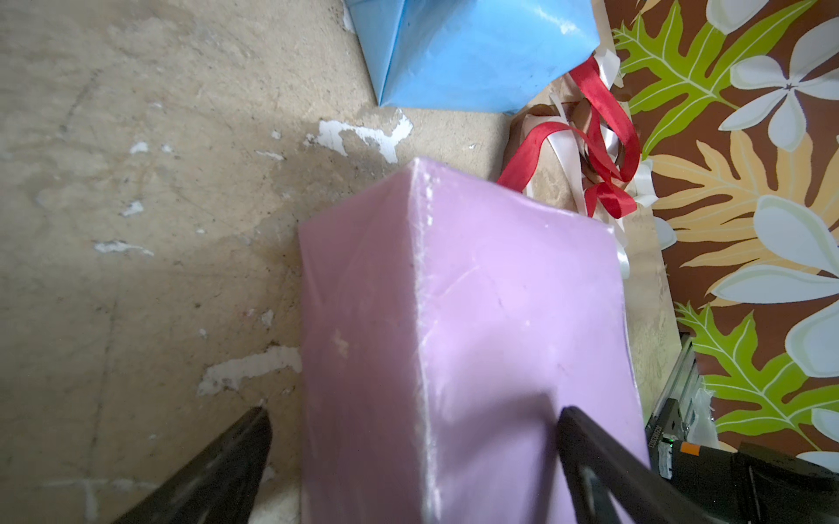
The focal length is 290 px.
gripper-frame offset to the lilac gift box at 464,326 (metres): right by 0.012, up by 0.041, back by 0.004
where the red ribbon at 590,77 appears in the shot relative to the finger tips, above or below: above
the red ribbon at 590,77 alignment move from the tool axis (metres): right by 0.162, up by 0.106
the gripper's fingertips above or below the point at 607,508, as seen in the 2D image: above
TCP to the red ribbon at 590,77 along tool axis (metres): 0.256
